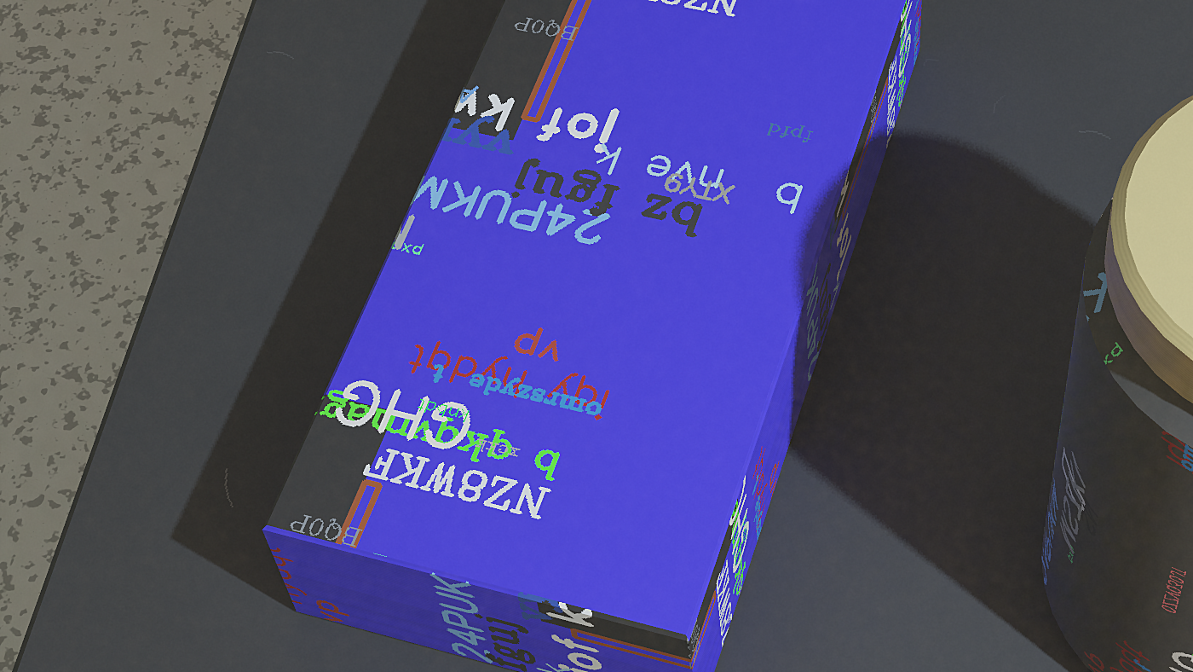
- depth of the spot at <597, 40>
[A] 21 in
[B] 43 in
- A
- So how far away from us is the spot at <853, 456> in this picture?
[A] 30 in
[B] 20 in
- B
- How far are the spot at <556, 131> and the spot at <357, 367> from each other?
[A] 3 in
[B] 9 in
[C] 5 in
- A
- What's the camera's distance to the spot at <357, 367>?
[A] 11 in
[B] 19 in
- B
